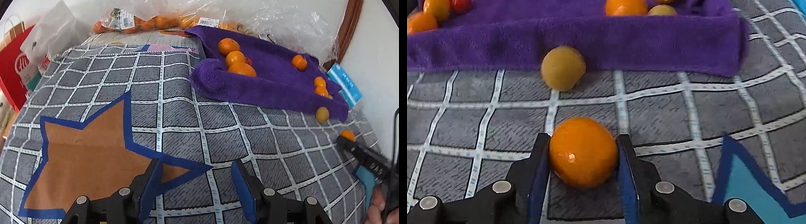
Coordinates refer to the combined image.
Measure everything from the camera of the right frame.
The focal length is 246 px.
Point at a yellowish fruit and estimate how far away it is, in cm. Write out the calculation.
Pixel: (563, 68)
Endpoints: (545, 83), (580, 53)
Size in the image = sqrt((580 - 545)^2 + (83 - 53)^2) = 46 px
Real size: about 2.8 cm
Distance from the camera = focal length * real size / size in the image = 246 * 2.8 / 46 = 15.0 cm
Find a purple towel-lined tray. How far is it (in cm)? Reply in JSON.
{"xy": [539, 43], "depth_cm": 15.8}
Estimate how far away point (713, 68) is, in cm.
14.6
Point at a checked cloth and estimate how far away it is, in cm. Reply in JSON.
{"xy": [459, 146], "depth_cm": 13.5}
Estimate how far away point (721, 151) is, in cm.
11.5
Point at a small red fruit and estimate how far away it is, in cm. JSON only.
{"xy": [461, 1], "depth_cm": 23.0}
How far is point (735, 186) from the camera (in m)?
0.100
